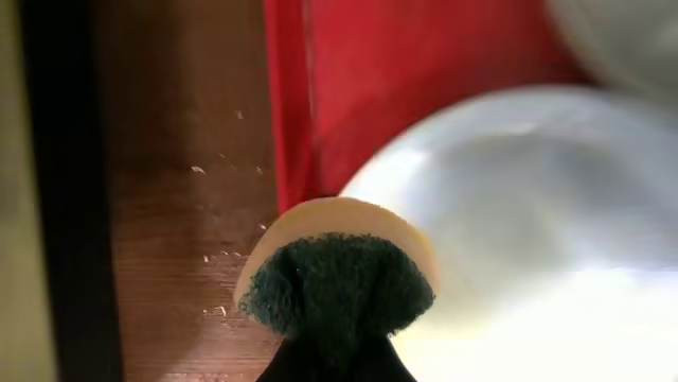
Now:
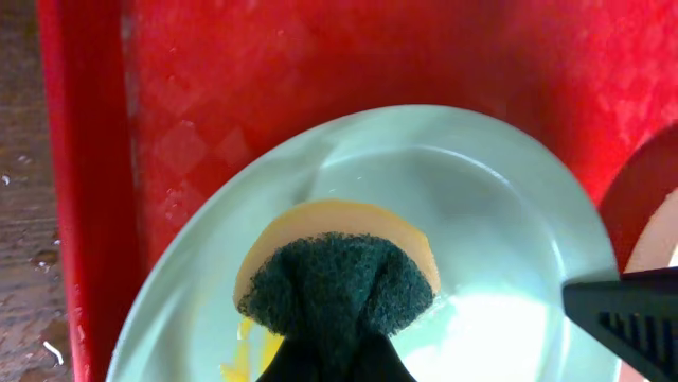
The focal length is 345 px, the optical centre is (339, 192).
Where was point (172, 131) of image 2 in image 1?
[334, 74]
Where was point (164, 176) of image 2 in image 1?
[329, 106]
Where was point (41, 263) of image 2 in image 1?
[259, 168]
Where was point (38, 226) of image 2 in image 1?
[257, 144]
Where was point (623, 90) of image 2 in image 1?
out of view
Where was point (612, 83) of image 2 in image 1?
out of view
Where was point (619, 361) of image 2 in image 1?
out of view
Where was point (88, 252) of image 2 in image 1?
[287, 149]
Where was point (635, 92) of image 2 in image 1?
out of view
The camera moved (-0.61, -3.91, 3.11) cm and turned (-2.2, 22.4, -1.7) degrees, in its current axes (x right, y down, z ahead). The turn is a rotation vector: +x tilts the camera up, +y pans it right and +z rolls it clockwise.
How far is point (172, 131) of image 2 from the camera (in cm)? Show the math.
In image 1: (334, 74)
Lens distortion: small
Corrected for the turn = (334, 74) rotated by (2.2, -22.4, 1.7) degrees = (194, 46)
Disparity in y = 46 - 131 = -85 px
Pixels from centre = 46 - 192 = -146 px
Depth = (focal length * move down - pixels from centre * move ahead) / disparity = (345 * (-3.91) - (-146) * 3.11) / (-85) = (-1348.95 - (-454.06)) / (-85) = -894.89 / (-85) = 10.5 cm
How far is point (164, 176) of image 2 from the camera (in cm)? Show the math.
In image 1: (329, 106)
Lens distortion: small
Corrected for the turn = (329, 106) rotated by (2.2, -22.4, 1.7) degrees = (187, 80)
Disparity in y = 80 - 176 = -96 px
Pixels from centre = 80 - 192 = -112 px
Depth = (focal length * move down - pixels from centre * move ahead) / disparity = (345 * (-3.91) - (-112) * 3.11) / (-96) = (-1348.95 - (-348.32)) / (-96) = -1000.63 / (-96) = 10.4 cm
